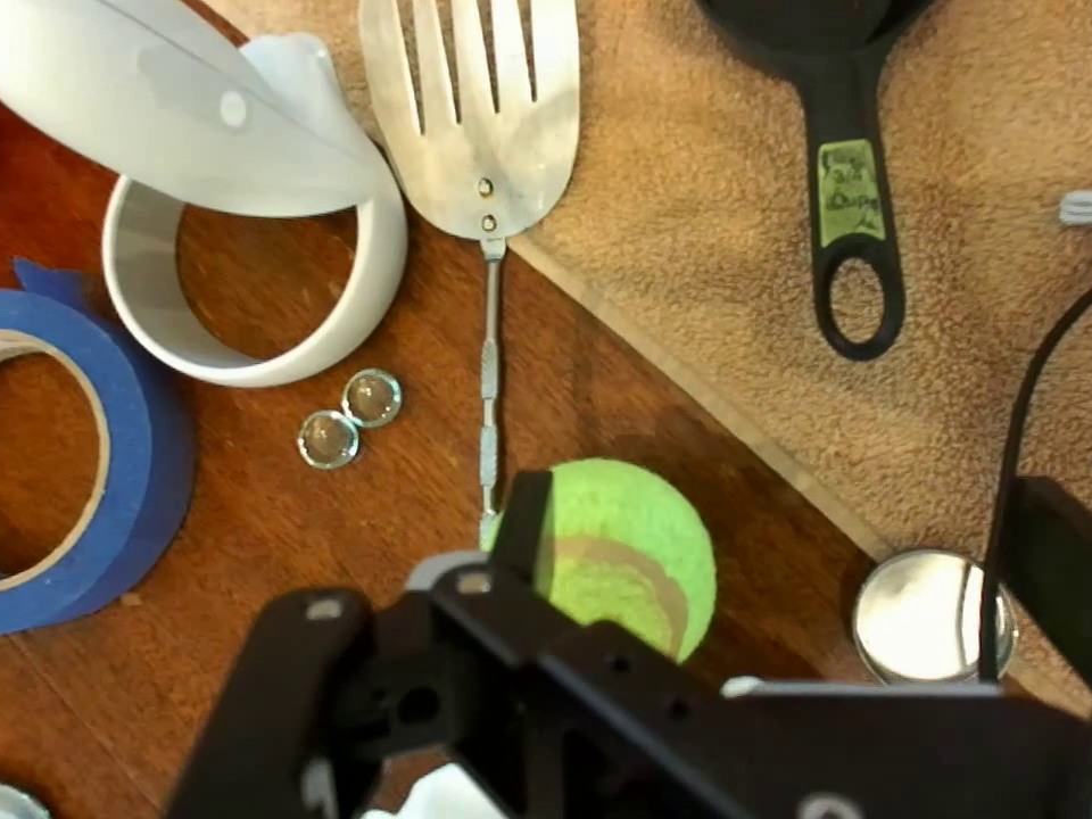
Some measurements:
Would the handle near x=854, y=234 survive a crop that discards the right half of the image? no
Which half of a non-mirrored copy of this photo contains the handle, left or right? right
